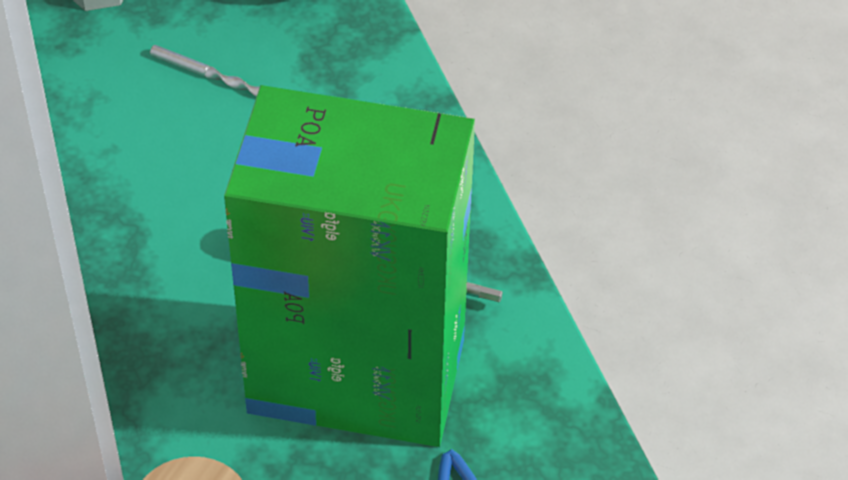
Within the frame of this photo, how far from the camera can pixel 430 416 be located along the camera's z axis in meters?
0.883

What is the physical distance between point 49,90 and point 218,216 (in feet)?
0.397

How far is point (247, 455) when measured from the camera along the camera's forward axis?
2.948 ft

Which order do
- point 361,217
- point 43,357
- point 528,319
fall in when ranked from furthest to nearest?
1. point 528,319
2. point 361,217
3. point 43,357

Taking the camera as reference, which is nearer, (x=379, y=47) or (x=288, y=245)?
(x=288, y=245)

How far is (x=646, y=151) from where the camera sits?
2.215 m

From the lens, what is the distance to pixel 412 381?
0.863 m

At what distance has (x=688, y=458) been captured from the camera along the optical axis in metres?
1.979

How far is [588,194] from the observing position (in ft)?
7.145

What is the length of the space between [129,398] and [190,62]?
200 millimetres

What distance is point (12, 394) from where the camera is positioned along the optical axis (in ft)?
2.445

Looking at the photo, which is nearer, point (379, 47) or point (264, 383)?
point (264, 383)

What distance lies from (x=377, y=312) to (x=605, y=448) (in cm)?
14.0

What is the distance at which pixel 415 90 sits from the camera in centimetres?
103.0

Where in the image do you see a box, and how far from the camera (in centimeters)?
[350, 262], 80.4 centimeters

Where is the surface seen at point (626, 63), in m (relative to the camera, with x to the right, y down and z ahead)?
(0.229, -0.200, 2.294)

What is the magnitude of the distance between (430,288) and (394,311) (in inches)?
0.98

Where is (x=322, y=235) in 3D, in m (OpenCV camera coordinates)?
(-0.040, -0.002, 0.794)
